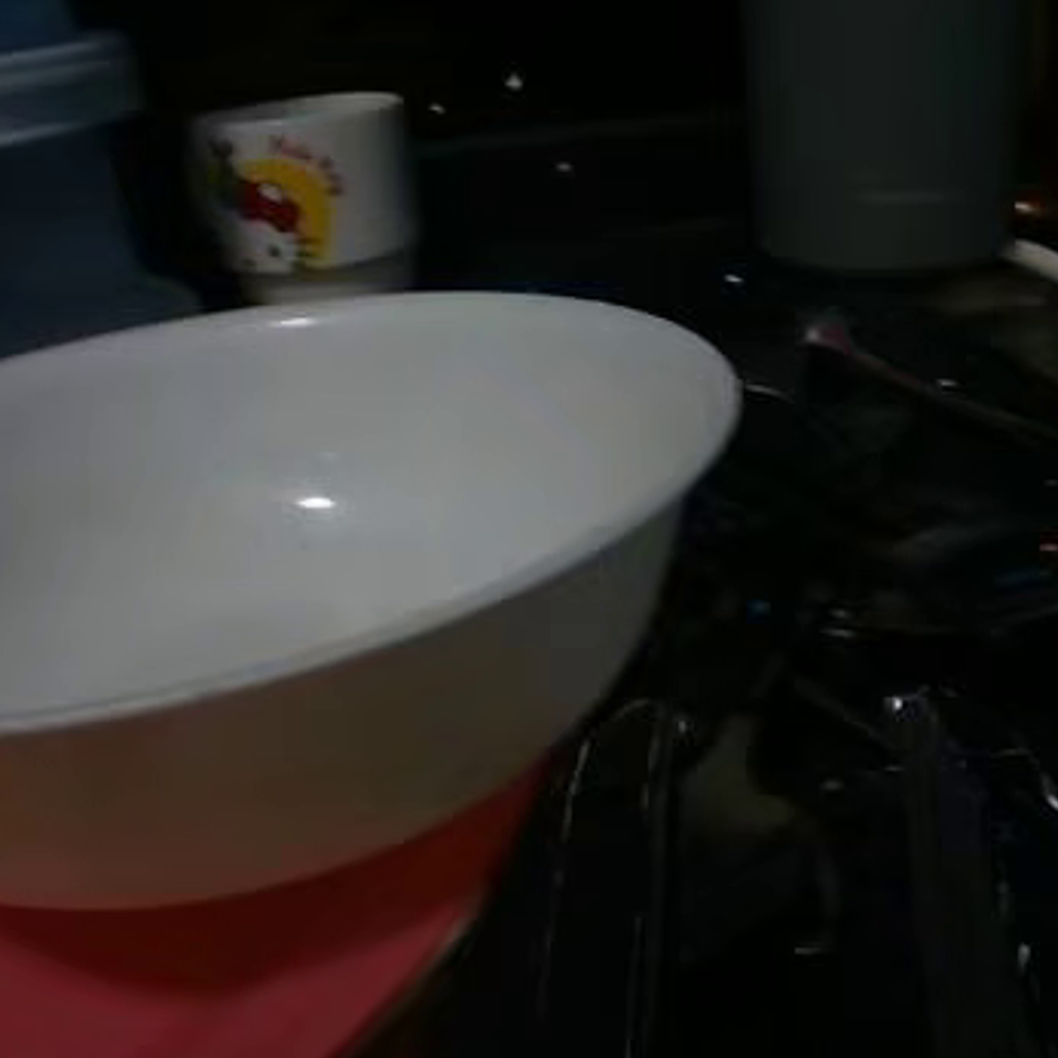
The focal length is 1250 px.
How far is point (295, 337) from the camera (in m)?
0.253
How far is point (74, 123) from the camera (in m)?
0.395
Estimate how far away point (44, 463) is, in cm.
23.4
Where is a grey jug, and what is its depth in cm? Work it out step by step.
Pixel: (891, 16)
Edges: (744, 21), (1025, 21)
Size in pixels = 1025 - 744 = 281 px
Real size ≈ 11.0 cm
Distance from the camera = focal length × real size / size in pixels = 1250 × 11.0 / 281 = 48.9 cm
